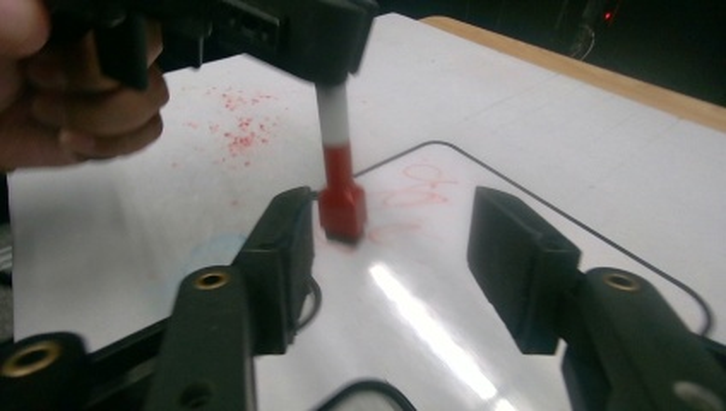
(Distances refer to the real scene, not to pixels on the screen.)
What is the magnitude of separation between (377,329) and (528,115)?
0.840 feet

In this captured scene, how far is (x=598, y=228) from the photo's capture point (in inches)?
9.21

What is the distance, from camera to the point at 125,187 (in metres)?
0.27

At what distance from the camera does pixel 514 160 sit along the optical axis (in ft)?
0.95

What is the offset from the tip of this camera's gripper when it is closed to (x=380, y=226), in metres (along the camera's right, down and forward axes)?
(0.003, 0.007, 0.122)

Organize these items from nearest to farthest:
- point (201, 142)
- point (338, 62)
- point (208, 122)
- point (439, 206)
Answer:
point (338, 62) → point (439, 206) → point (201, 142) → point (208, 122)

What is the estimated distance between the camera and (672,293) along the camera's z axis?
0.637ft

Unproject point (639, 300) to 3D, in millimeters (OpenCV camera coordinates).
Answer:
(48, 16, 63)

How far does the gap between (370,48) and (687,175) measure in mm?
341

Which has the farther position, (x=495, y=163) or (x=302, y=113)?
(x=302, y=113)

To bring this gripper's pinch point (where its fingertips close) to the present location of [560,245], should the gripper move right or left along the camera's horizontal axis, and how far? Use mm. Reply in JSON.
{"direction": "right", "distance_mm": 30}

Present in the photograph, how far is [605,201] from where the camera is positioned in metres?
0.25

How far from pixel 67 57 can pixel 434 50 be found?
1.285ft

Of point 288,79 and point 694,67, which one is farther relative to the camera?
point 694,67

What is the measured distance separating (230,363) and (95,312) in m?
0.20

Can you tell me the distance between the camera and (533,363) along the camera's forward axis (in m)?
0.17

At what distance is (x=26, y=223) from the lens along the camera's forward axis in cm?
24.7

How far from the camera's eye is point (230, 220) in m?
0.25

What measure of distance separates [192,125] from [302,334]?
23.7 cm

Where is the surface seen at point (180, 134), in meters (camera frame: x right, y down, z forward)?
(-0.158, -0.062, 0.323)

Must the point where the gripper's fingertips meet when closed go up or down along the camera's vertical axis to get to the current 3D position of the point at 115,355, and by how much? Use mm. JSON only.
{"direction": "down", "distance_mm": 19}

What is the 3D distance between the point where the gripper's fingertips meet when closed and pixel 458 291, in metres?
0.10

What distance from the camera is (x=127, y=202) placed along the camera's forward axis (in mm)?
260

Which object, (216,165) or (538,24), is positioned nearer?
(216,165)

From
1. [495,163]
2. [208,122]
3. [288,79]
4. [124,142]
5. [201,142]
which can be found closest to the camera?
[124,142]

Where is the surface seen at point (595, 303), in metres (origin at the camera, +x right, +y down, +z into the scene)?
(0.041, 0.017, 0.065)
